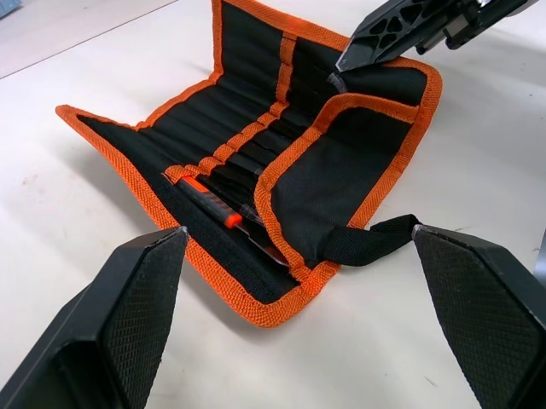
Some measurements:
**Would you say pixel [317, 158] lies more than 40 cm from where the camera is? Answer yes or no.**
No.

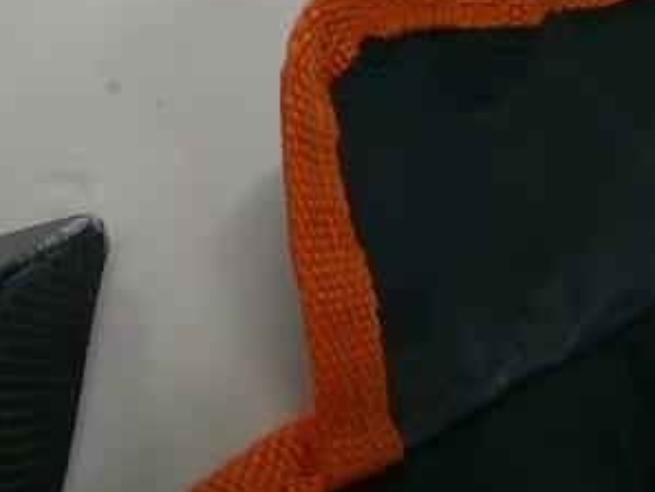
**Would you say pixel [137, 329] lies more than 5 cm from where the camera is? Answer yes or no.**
Yes.

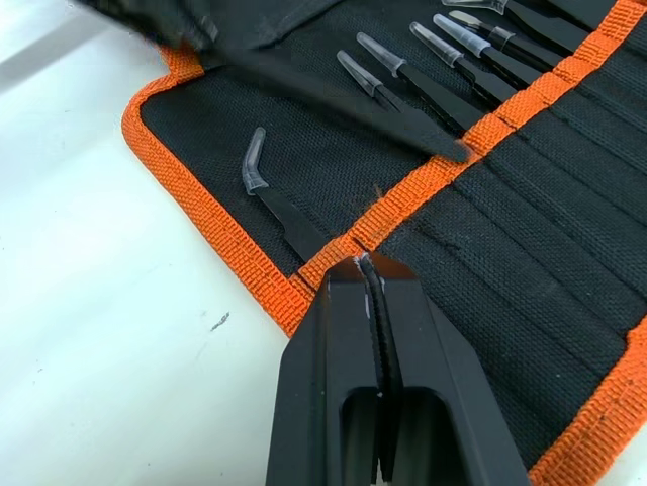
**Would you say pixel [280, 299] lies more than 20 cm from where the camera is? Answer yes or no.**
No.

